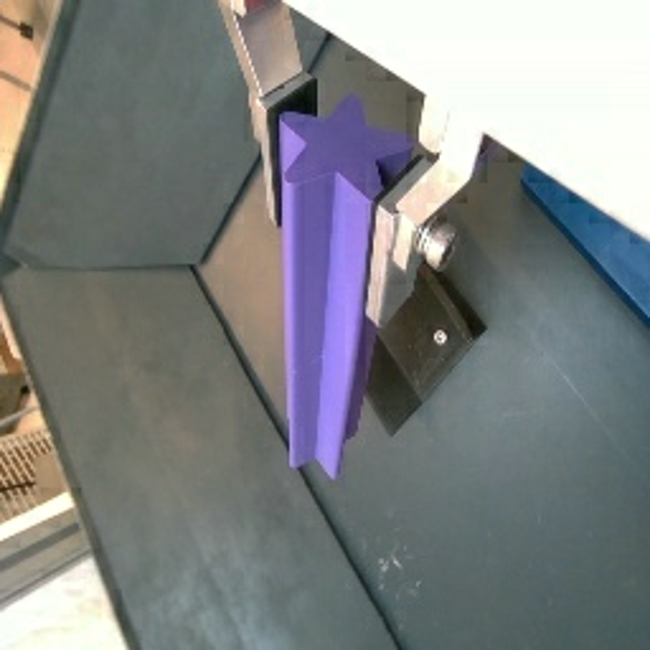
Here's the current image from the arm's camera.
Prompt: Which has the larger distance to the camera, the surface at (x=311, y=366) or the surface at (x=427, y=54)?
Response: The farther one is the surface at (x=311, y=366).

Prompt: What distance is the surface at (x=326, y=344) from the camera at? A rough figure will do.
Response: Somewhere near 16 cm.

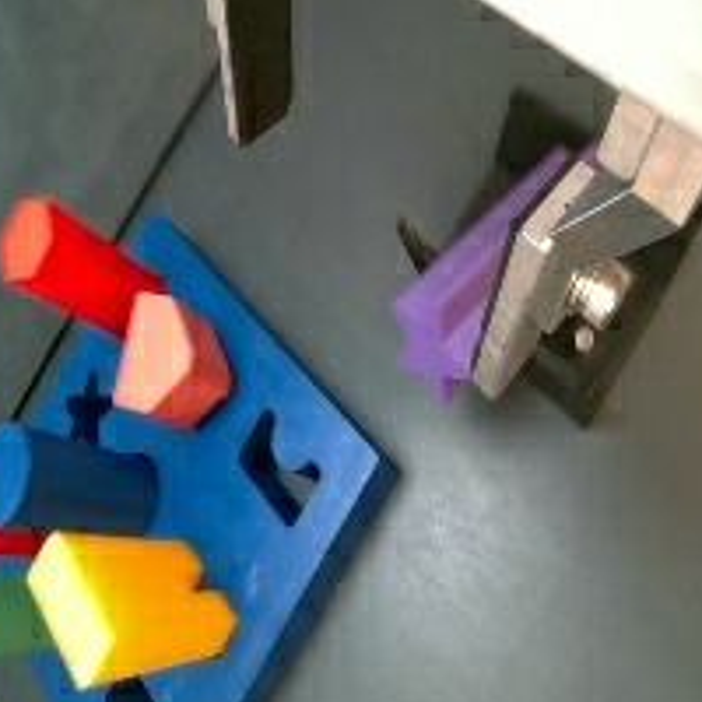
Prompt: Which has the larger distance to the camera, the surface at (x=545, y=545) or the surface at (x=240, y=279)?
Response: The farther one is the surface at (x=240, y=279).

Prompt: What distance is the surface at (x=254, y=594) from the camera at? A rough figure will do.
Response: Somewhere near 32 cm.

